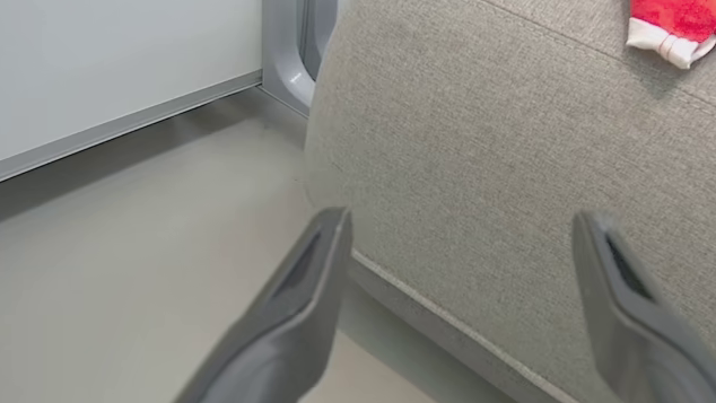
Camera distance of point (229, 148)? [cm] 67.6
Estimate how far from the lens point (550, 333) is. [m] 0.332
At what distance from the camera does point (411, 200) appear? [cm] 36.1
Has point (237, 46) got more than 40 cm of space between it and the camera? yep
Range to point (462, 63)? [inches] 12.1
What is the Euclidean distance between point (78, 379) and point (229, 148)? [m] 0.307
